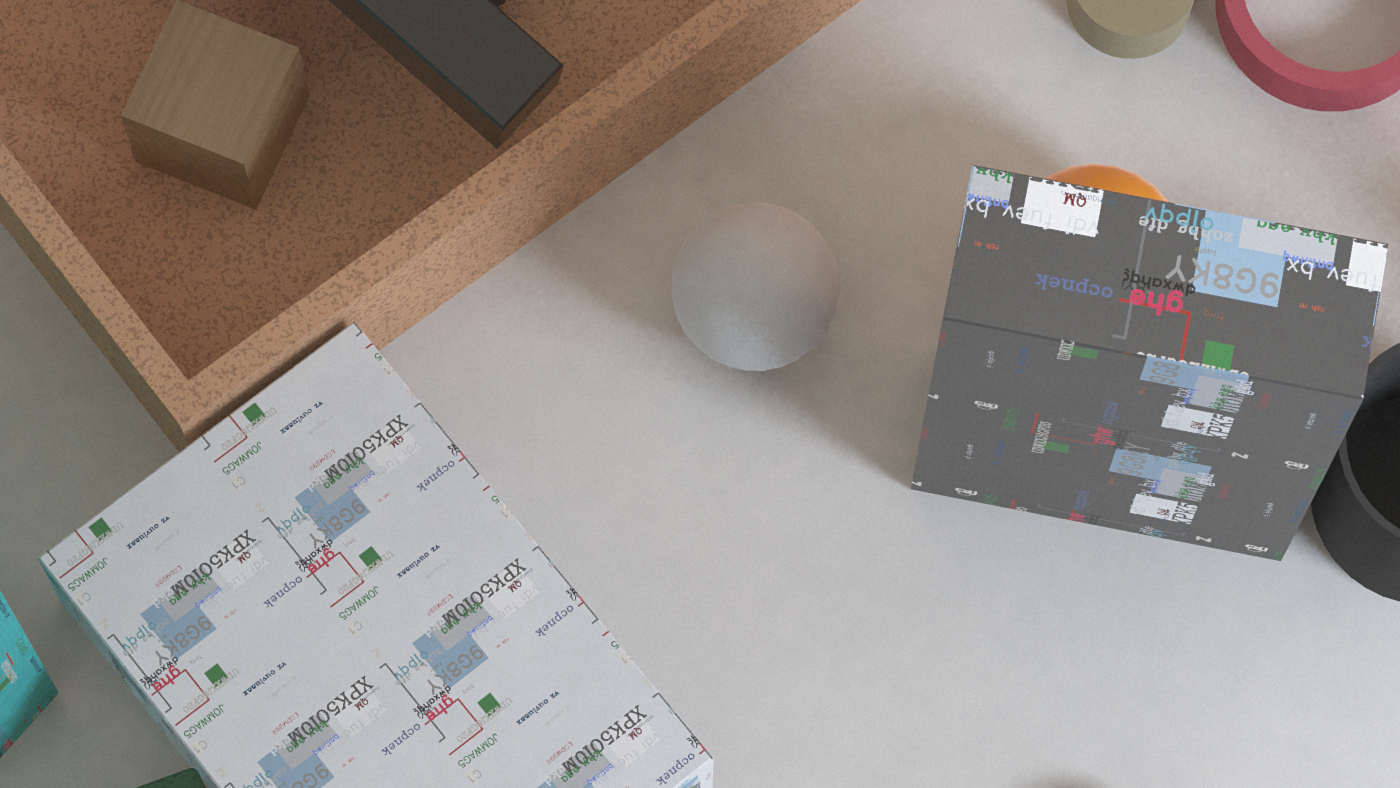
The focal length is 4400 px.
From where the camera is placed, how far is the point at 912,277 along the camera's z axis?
1782 mm

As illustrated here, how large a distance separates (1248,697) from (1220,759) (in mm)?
28

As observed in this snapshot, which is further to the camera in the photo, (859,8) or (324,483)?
(859,8)

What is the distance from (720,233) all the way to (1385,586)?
0.296 meters

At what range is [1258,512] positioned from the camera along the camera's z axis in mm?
1690

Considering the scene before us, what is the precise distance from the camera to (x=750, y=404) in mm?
1765

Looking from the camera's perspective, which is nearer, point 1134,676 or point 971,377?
point 971,377

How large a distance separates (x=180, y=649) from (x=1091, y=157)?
42.6cm

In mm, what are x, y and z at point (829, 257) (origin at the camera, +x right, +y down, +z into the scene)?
(51, -54, 1733)

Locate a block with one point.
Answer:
[216, 104]

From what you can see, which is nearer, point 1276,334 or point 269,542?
point 1276,334

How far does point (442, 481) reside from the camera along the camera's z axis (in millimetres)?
1685

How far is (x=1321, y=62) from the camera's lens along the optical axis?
181.0cm

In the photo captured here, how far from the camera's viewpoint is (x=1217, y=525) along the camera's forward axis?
1717 mm

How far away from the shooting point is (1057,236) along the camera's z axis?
155.6 cm

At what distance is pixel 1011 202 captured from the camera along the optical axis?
156.0cm

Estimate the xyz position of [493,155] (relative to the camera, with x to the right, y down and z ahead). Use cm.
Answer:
(-8.4, -9.7, 179.3)

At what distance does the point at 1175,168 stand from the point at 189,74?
40.1 centimetres
